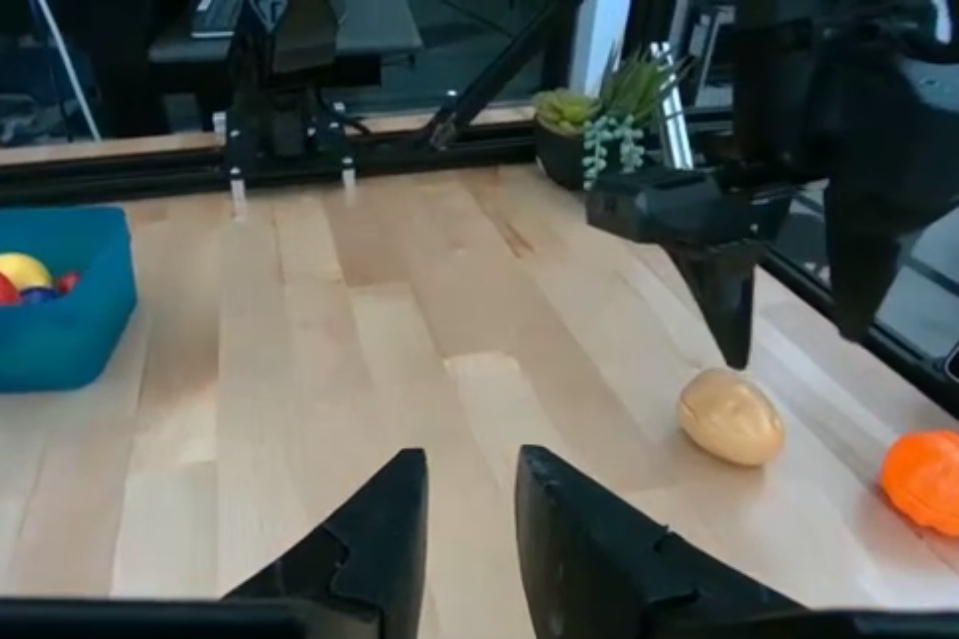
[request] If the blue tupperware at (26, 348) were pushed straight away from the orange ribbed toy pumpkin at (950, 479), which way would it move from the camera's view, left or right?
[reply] left
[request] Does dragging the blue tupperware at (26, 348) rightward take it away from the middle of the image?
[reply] no
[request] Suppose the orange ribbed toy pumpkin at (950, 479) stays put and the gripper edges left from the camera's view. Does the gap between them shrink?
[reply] no
